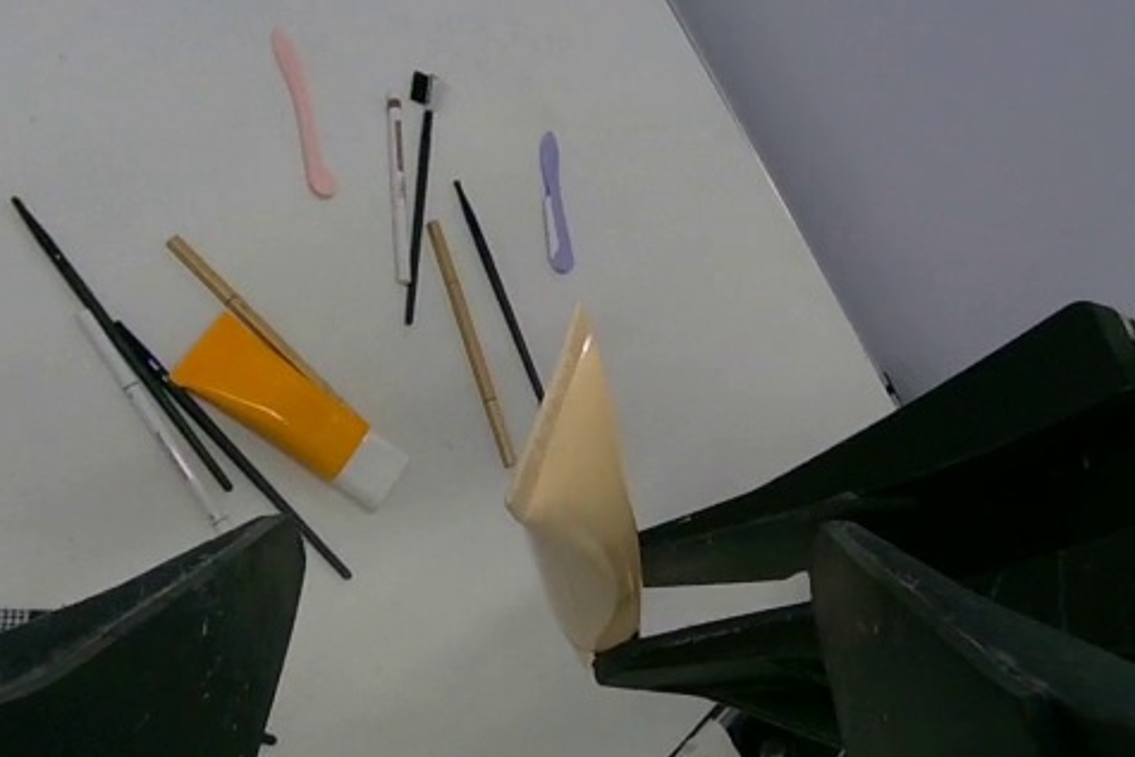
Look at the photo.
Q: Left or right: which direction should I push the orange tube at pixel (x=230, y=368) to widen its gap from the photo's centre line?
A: left
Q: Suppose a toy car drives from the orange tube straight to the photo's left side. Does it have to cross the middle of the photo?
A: no
